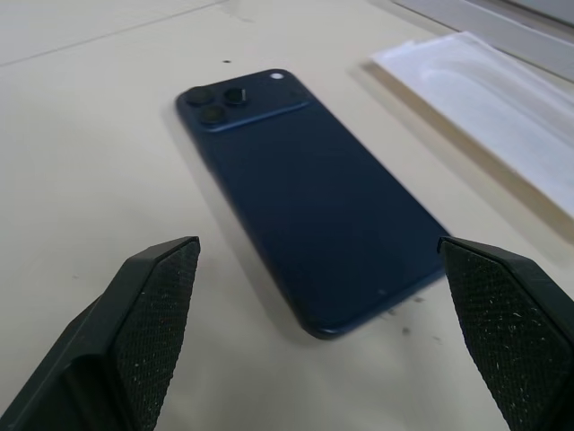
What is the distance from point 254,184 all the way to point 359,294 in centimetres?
6.8

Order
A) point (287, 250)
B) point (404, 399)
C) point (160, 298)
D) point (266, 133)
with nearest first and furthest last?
point (160, 298) → point (404, 399) → point (287, 250) → point (266, 133)

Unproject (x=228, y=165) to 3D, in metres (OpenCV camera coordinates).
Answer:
(-0.030, -0.025, 0.167)

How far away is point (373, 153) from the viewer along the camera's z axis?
0.599 ft

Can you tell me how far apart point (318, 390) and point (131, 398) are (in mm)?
63

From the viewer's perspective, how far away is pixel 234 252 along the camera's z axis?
141mm

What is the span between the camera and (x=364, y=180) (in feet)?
0.541

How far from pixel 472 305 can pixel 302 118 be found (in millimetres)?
135

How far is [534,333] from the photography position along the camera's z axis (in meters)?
0.063

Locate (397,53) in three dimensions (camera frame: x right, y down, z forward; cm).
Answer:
(7.5, -11.5, 24.5)

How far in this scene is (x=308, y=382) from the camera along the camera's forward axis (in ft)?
0.357

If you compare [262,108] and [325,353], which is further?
[262,108]

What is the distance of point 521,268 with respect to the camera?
0.073 meters

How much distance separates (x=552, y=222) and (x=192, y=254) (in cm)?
15.9

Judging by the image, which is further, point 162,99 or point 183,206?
point 162,99

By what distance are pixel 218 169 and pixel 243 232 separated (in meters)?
0.037

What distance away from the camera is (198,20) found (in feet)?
0.860

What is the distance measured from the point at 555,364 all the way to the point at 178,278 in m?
0.078

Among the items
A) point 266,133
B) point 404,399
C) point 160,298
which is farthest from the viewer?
point 266,133

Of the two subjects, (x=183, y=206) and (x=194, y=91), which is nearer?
(x=183, y=206)

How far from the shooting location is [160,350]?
0.073 m

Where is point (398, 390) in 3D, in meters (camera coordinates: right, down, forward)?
(0.033, 0.053, 0.107)

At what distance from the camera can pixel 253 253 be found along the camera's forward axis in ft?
0.465
